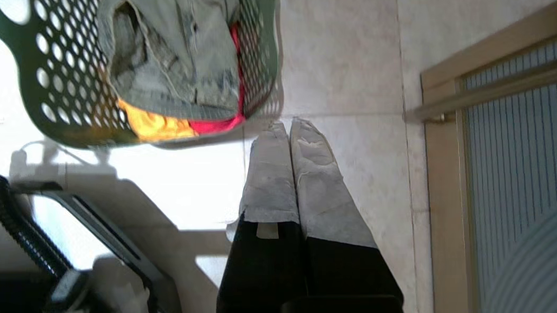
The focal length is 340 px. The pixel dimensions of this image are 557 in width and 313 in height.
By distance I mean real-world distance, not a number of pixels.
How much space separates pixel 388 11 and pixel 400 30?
4.9 cm

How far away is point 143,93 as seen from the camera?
549 mm

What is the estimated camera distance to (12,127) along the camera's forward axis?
1.921ft

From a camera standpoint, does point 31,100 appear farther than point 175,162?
No

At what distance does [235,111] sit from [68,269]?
333mm

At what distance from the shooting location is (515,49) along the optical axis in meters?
0.494

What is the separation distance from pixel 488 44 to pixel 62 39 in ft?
2.025

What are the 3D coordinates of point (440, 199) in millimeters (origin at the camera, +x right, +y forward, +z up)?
(320, 695, -84)

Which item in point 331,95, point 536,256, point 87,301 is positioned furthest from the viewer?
point 331,95

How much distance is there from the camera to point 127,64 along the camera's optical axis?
0.536m

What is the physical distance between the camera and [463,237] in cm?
64.1

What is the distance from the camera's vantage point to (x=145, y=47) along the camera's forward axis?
543mm

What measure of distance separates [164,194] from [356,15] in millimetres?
537

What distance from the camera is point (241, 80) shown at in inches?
22.34

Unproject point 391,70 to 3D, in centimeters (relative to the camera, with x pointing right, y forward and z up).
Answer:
(23.7, 72.6, 18.2)

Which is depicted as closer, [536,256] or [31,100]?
[31,100]

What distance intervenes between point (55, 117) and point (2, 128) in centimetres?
32.6

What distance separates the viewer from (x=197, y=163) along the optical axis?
24.89 inches

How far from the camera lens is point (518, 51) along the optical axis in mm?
492

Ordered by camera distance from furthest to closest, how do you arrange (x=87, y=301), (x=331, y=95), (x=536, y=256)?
(x=331, y=95) > (x=536, y=256) > (x=87, y=301)

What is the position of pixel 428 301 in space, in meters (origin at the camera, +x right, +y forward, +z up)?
(0.309, 0.728, -0.299)

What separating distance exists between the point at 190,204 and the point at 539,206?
549mm

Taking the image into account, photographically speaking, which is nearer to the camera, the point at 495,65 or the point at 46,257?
the point at 46,257
